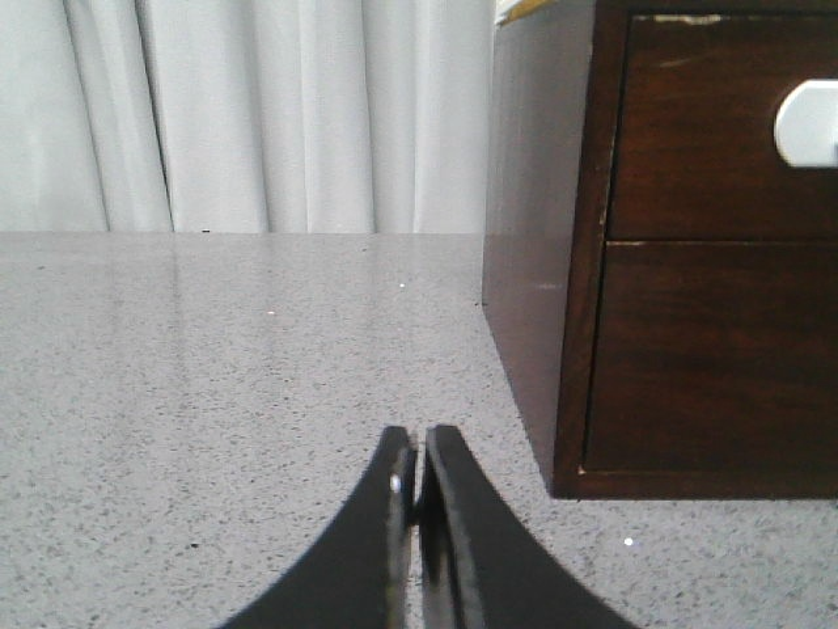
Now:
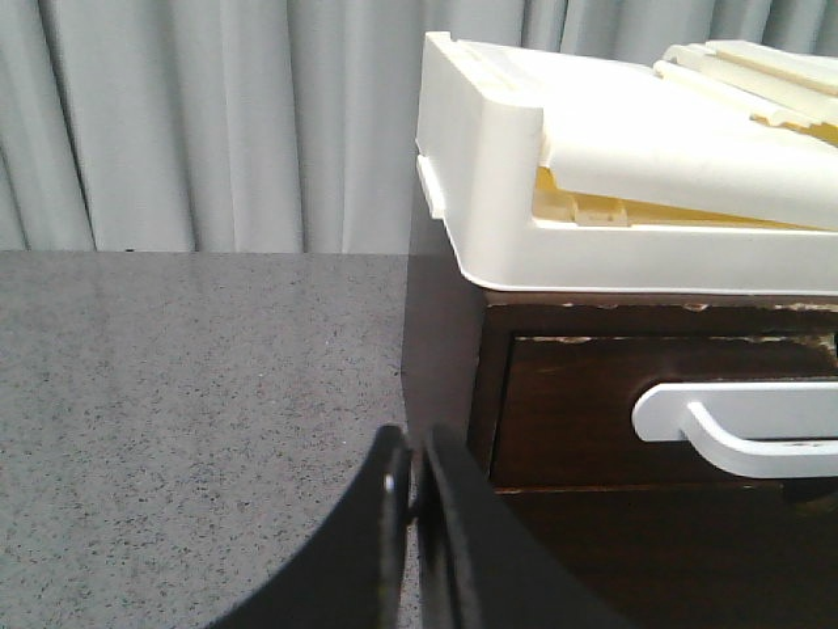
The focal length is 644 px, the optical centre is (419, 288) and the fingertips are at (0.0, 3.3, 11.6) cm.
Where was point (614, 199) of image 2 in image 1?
out of view
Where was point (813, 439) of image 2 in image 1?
out of view
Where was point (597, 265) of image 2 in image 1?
out of view
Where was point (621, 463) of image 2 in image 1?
[765, 206]
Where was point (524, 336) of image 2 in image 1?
[643, 14]
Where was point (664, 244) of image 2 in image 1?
out of view
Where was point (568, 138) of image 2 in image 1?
out of view
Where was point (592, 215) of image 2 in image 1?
out of view
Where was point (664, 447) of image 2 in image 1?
[817, 180]
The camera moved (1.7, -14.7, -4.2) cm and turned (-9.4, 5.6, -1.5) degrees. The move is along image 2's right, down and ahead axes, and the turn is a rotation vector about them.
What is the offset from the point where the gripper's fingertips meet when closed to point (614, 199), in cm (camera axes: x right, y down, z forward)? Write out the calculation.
Match in image 1: out of view, so can't triangulate
Depth: about 26.0 cm
Right of the camera = (x - centre x) * depth / focal length = (614 - 419) * 26.0 / 644 = 7.9 cm
Down from the camera = (y - centre y) * depth / focal length = (199 - 288) * 26.0 / 644 = -3.6 cm
From the fingertips = (right, down, depth) - fingertips = (7.9, -3.6, 26.0) - (0.0, 3.3, 11.6) = (7.9, -6.9, 14.4) cm
Between the fingers? no
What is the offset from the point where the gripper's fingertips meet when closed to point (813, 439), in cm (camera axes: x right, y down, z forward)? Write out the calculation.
Match in image 1: out of view, so can't triangulate
Depth: about 29.0 cm
Right of the camera: about 17.5 cm
Down from the camera: about 6.7 cm
From the fingertips = (right, down, depth) - fingertips = (17.5, 6.7, 29.0) - (0.0, 3.3, 11.6) = (17.5, 3.4, 17.4) cm
Between the fingers? no
